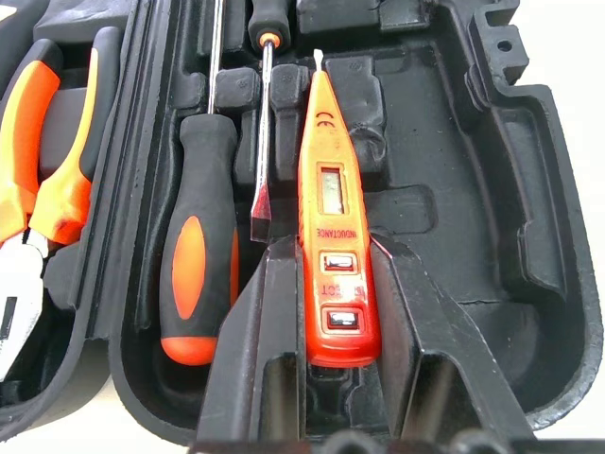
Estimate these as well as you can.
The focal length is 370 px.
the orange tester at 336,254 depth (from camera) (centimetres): 8.7
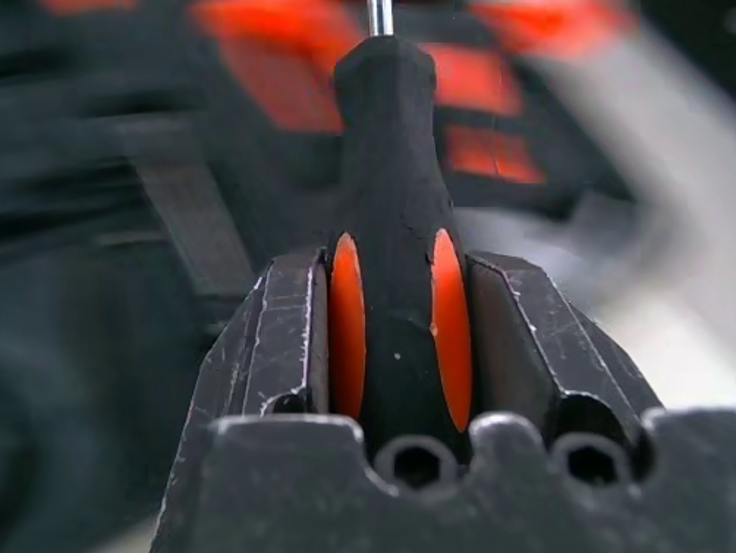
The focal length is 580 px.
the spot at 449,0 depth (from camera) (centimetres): 25.9
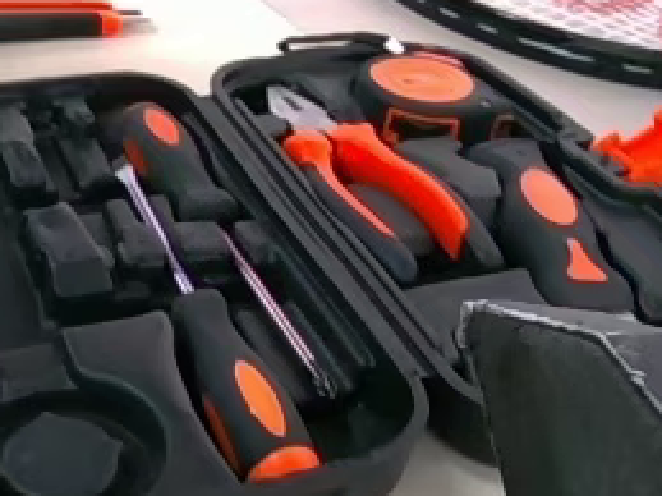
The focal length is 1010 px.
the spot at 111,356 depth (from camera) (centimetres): 29.4
